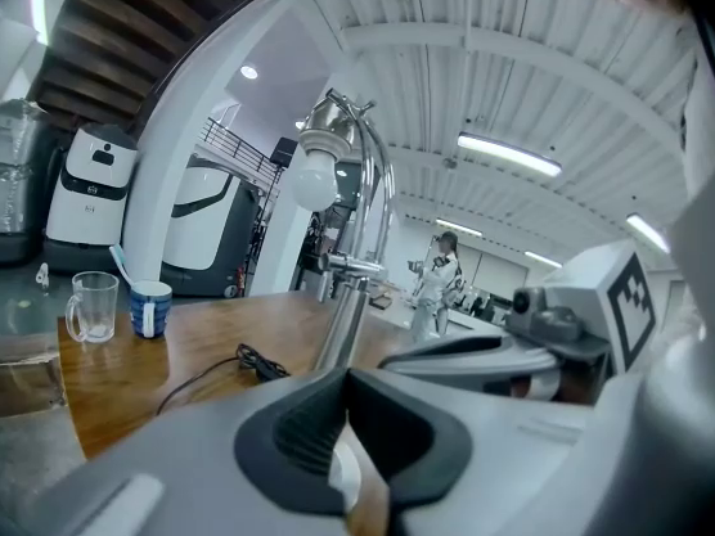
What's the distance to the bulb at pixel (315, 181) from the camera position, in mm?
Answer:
It's roughly 173 mm from the lens.
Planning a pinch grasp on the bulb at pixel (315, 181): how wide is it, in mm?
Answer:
Probably around 41 mm.
